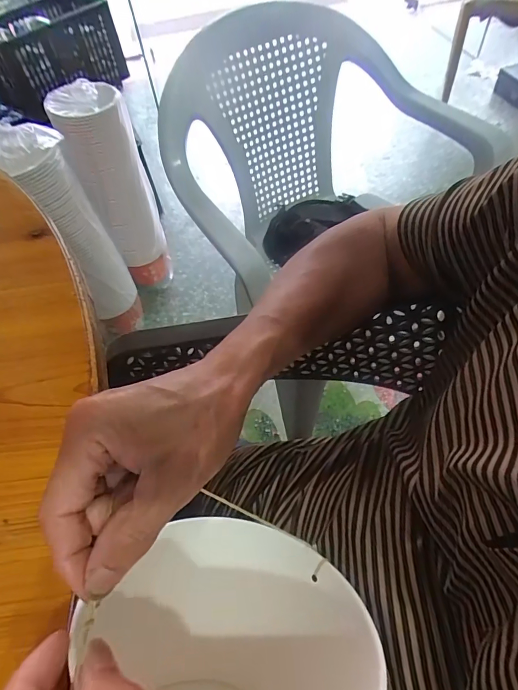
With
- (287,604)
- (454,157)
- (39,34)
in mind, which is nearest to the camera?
(287,604)

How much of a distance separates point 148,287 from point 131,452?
1.183 meters

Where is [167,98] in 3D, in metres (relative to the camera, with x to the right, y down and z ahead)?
(-0.157, -0.422, 0.699)

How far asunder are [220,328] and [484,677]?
0.347 m

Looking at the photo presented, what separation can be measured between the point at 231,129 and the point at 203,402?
72.8cm

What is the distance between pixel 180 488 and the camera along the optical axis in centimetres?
19.7

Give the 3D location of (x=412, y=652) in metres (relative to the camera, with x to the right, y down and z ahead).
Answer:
(0.085, 0.171, 0.227)

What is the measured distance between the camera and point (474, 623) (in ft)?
0.697

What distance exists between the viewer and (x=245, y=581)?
304 millimetres

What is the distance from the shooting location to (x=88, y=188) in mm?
946

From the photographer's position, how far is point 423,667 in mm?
221

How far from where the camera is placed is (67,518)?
0.615ft

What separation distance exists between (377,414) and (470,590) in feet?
2.974

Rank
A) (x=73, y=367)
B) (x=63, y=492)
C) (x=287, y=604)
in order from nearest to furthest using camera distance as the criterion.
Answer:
(x=63, y=492)
(x=287, y=604)
(x=73, y=367)

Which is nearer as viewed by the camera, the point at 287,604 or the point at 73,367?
the point at 287,604

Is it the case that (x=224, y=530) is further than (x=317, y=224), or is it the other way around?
(x=317, y=224)

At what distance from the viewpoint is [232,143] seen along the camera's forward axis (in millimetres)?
800

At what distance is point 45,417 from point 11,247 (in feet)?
0.677

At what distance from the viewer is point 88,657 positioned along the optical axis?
0.170 metres

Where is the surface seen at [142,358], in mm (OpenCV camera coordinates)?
(-132, 16, 460)

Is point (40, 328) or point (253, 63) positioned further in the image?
point (253, 63)

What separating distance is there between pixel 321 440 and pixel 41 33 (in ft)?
4.775

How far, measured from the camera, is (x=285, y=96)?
0.826 m
